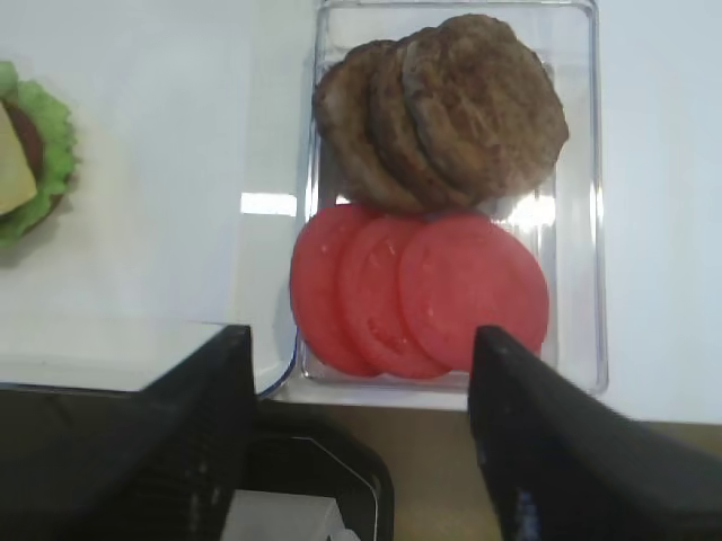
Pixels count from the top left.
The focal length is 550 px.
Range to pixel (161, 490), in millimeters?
72 mm
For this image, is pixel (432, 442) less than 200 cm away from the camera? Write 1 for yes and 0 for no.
1
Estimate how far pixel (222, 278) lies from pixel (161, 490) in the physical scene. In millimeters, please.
232 mm
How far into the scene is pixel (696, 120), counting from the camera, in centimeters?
29.9 cm
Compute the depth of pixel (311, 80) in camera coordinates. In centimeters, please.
31.4 cm
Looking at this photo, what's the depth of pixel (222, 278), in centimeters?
29.8 cm
